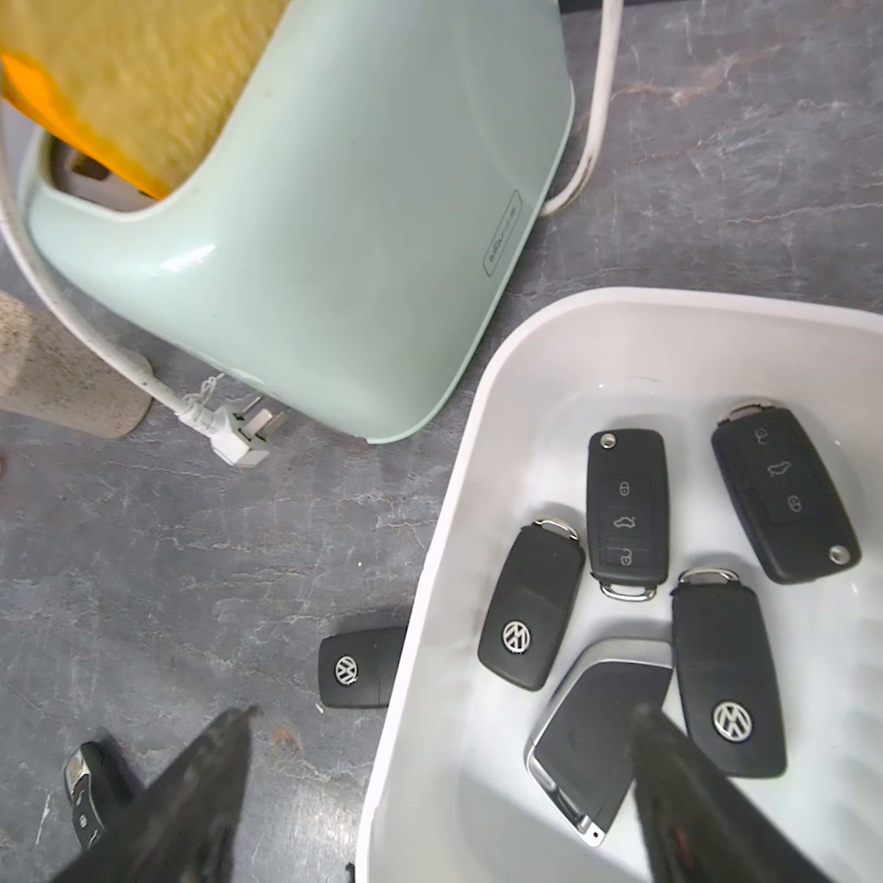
Operator: Would pushing the mint-green toaster to the right, as seen from the camera, move it toward the black car key @ (783, 491)?
Robot: yes
Operator: Would a rule saying the gripper must be to the left of the mint-green toaster, in the camera's view, be satisfied?
Robot: no
